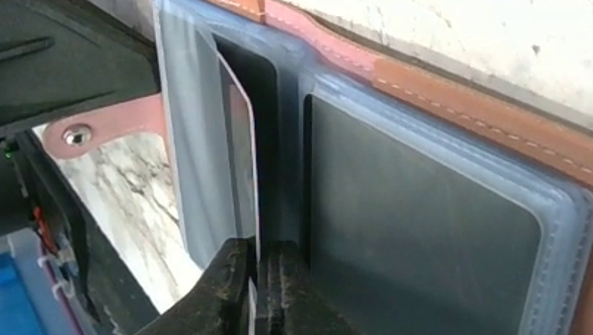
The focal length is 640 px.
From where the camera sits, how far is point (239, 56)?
0.152 meters

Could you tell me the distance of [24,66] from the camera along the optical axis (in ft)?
0.656

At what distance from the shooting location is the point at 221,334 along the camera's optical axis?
91 millimetres

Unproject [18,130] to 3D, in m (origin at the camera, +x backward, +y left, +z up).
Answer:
(-0.203, 0.089, 0.012)

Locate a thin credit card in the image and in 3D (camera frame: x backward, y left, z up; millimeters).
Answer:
(236, 138), at (-160, 15, 7)

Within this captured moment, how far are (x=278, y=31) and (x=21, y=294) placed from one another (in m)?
0.745

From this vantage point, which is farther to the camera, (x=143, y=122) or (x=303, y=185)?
(x=143, y=122)

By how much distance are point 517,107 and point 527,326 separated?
0.033m

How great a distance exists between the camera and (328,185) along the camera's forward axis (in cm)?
13.6

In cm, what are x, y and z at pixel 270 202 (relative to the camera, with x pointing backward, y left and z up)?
(-15.5, 0.6, -0.8)

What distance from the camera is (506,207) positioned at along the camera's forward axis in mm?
95

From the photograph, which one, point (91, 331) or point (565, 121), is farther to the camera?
point (91, 331)

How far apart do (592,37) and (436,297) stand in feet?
0.175

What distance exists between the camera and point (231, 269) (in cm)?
11.9

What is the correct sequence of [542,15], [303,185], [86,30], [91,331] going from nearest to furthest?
1. [542,15]
2. [303,185]
3. [86,30]
4. [91,331]

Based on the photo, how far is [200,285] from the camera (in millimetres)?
111

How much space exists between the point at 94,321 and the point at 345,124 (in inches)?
14.65

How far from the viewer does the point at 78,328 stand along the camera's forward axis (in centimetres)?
51.3
